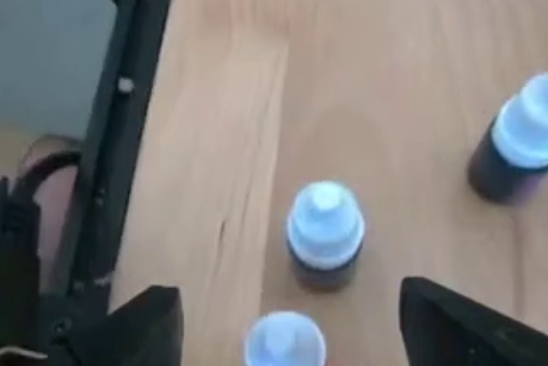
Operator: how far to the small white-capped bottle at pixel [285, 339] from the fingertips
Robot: 0.9 cm.
